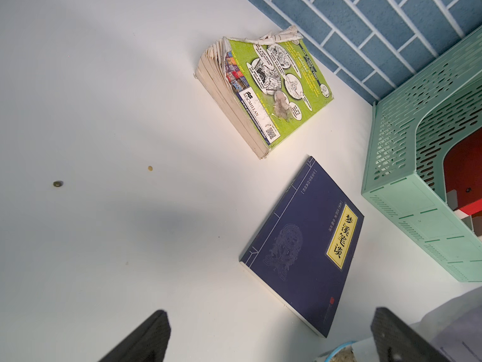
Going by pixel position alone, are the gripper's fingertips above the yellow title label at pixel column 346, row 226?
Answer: No.
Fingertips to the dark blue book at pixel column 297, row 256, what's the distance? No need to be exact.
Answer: 17 centimetres.
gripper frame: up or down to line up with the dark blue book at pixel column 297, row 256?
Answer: Down.
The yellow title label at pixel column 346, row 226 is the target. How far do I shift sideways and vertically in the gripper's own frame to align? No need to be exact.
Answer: Right: 11 centimetres; down: 10 centimetres.
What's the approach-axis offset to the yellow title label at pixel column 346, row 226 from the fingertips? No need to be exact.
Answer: 20 centimetres.
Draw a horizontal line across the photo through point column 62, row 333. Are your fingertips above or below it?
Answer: Above.
